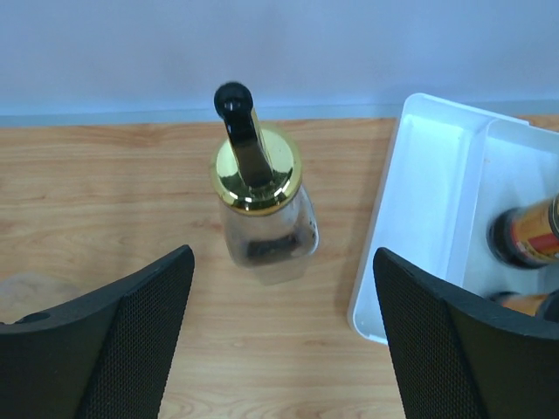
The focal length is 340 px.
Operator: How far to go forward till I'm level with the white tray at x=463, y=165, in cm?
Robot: It's 22.1 cm.
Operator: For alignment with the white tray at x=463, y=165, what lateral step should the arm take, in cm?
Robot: I'd say 21.0 cm to the right.
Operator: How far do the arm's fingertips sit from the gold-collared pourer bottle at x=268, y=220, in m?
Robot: Something like 0.022 m.
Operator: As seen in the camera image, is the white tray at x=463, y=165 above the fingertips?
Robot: Yes.
